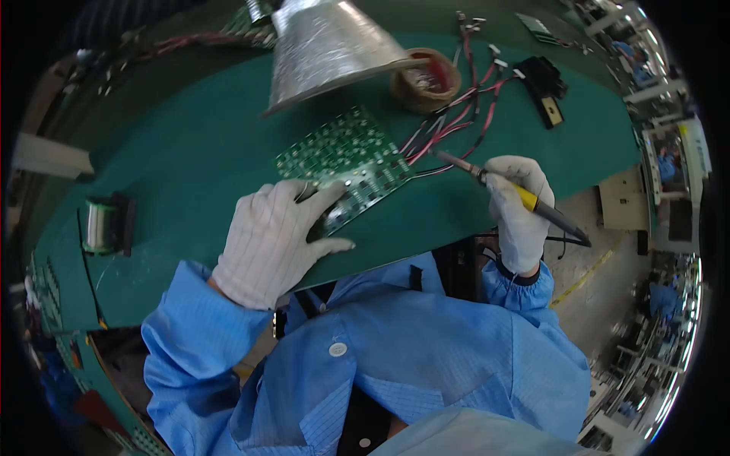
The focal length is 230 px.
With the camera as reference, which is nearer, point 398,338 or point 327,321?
point 398,338

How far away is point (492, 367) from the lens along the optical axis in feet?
0.576

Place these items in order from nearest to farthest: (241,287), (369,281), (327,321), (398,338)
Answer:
(241,287) → (398,338) → (327,321) → (369,281)

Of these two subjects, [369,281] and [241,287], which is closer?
[241,287]

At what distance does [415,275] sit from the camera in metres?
0.448

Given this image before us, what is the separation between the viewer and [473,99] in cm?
29.5

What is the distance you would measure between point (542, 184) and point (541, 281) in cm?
15.8

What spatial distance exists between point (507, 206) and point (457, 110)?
0.635 ft

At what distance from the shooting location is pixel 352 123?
27.5 cm

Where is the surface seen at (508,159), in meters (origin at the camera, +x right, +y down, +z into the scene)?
(0.135, -0.065, 0.177)

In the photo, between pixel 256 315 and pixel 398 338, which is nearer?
pixel 256 315

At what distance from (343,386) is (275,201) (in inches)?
6.92

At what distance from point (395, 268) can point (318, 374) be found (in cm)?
28.6

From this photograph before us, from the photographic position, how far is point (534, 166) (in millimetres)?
167

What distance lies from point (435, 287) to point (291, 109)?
16.49 inches

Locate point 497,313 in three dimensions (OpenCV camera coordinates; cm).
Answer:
(15.3, 9.4, 21.8)

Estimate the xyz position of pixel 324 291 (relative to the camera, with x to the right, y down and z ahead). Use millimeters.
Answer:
(-70, 118, 435)

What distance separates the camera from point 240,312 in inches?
7.09

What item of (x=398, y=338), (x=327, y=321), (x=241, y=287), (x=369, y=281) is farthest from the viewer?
(x=369, y=281)

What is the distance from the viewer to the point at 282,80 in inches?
6.00

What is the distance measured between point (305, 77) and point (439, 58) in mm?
221

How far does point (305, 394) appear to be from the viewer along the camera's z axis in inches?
7.09

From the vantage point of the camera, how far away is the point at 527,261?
0.208 metres
